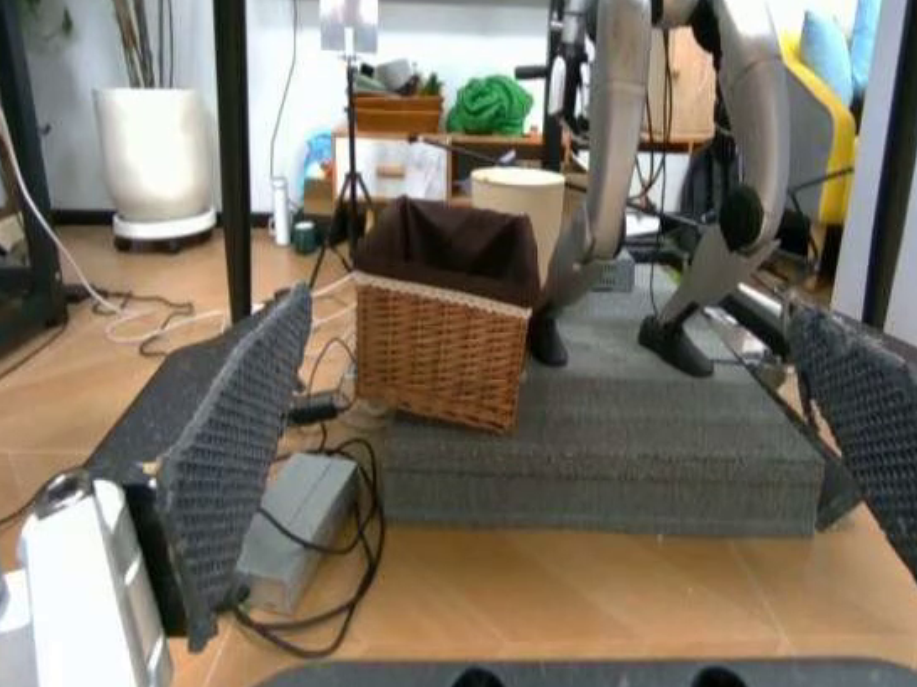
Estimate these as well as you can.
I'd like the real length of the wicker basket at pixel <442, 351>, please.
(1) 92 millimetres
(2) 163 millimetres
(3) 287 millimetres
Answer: 3
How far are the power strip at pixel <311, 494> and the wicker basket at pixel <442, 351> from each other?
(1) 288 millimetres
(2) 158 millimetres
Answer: 1
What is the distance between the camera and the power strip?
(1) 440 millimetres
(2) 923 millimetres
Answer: 2
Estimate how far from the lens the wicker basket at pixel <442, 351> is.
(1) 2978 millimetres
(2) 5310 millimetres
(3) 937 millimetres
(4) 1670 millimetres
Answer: 3
